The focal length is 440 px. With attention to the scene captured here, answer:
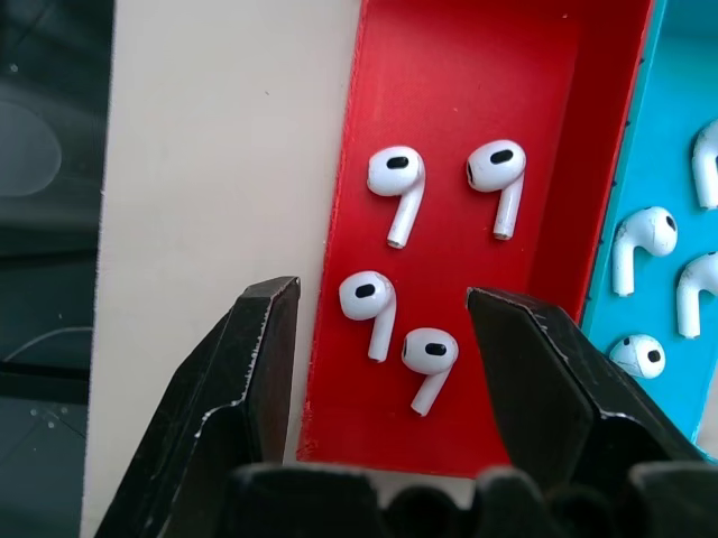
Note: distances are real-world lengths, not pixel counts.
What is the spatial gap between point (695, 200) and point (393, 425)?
127 millimetres

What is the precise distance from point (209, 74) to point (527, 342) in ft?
0.40

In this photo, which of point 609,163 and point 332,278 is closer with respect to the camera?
point 609,163

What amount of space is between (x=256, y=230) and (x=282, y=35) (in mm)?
61

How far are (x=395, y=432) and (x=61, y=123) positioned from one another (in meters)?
0.28

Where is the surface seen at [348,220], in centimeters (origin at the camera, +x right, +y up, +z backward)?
(-0.1, 1.6, -14.4)

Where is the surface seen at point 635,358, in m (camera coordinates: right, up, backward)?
(0.094, -0.030, -0.146)

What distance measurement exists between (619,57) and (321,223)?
0.10 metres

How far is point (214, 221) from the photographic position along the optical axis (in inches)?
5.66

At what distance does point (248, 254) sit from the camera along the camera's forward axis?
5.73 inches

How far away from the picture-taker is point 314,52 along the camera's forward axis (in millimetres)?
138

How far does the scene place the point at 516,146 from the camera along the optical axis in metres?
0.13

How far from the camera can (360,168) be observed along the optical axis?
14.2 centimetres

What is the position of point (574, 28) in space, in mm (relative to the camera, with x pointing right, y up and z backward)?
(69, 75, -137)

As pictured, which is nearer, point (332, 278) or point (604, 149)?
point (604, 149)

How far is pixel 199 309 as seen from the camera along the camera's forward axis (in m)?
0.15

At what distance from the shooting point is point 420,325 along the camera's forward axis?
15.0 centimetres

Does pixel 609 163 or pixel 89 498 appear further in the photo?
pixel 89 498

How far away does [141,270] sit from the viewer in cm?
14.5

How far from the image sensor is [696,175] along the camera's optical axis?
0.14m

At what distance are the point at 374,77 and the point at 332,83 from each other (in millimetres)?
13
